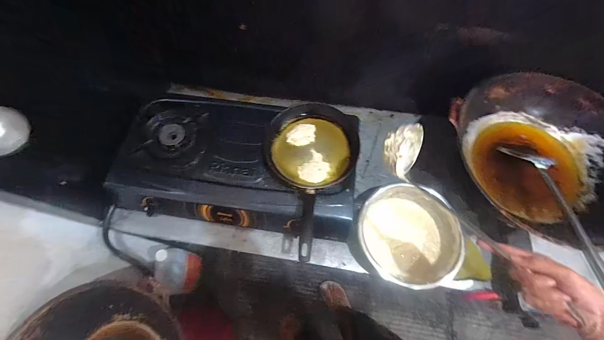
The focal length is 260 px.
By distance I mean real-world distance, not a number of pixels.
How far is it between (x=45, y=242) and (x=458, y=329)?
5.235 feet

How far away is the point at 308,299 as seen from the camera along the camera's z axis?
4.214ft

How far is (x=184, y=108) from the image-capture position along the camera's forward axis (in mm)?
781

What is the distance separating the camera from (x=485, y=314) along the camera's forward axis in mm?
1225

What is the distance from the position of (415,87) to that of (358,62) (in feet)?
0.713

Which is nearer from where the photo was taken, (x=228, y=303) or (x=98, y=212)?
(x=98, y=212)

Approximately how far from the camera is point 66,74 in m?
0.613

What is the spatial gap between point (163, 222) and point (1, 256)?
327 millimetres

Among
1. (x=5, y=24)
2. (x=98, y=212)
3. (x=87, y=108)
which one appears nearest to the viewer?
(x=5, y=24)

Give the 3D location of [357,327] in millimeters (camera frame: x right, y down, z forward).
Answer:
(195, 553, 909)

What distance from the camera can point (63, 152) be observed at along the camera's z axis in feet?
2.081

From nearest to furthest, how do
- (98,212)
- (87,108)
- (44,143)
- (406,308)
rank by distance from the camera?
1. (44,143)
2. (87,108)
3. (98,212)
4. (406,308)

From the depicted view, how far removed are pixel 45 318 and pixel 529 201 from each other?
1257mm

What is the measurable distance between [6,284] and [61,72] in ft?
1.663

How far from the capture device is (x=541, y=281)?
339 millimetres

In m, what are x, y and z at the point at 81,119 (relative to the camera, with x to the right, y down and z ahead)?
(-0.561, -0.128, 0.660)

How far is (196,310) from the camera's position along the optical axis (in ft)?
4.014

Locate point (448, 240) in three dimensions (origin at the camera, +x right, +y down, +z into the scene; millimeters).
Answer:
(404, 194, 719)

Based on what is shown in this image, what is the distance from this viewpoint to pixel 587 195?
0.675 metres

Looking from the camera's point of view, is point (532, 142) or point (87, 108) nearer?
point (87, 108)

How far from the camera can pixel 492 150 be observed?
72.6 centimetres

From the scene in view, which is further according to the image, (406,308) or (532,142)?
(406,308)

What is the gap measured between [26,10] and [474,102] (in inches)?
41.15
